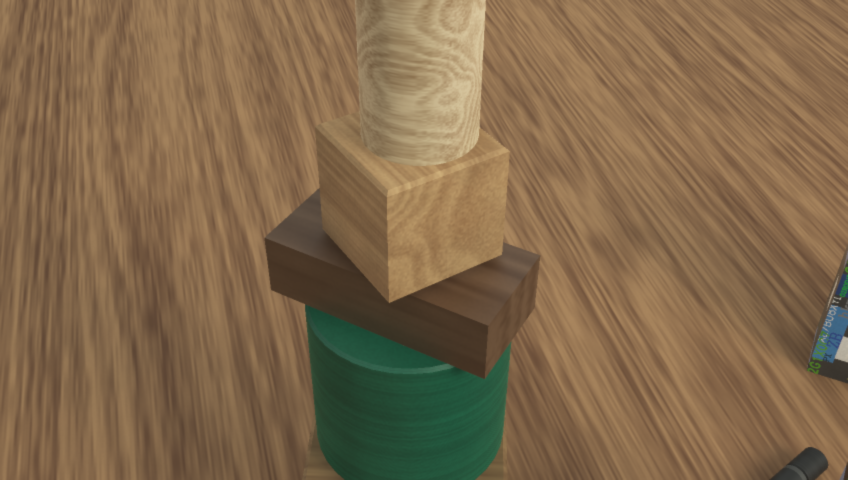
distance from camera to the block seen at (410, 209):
22.1 cm
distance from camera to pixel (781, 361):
40.6 cm
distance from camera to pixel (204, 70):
58.9 cm
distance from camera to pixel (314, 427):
30.0 cm
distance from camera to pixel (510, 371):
40.1 cm
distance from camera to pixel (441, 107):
21.4 cm
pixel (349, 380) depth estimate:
25.3 cm
